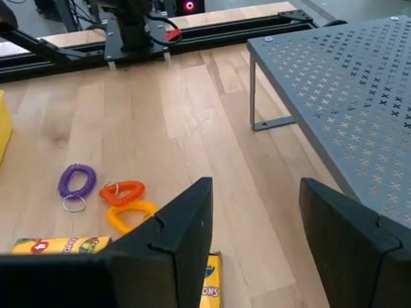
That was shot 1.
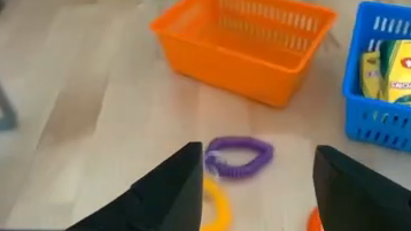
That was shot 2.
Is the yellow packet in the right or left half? Right
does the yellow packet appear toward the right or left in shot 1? Left
